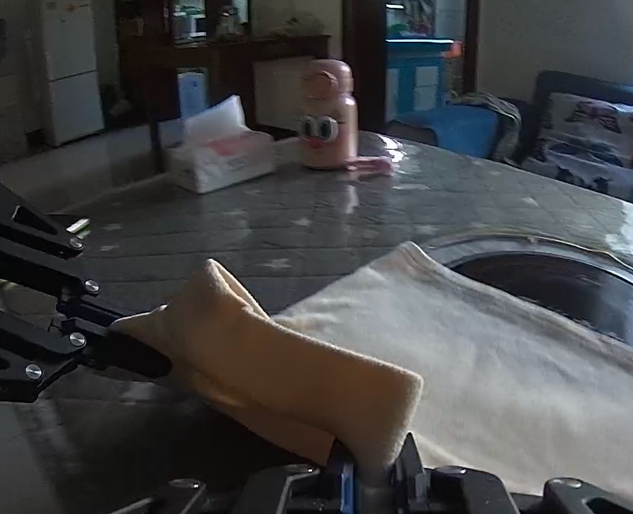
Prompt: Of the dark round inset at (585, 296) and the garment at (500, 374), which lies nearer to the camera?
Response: garment

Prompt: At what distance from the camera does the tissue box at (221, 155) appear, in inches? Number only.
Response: 26.1

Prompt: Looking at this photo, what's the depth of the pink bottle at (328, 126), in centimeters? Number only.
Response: 70.0

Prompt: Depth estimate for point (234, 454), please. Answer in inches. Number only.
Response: 10.7

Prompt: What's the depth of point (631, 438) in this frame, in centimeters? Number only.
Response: 24.9

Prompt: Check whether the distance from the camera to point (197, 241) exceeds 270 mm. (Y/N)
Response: Y

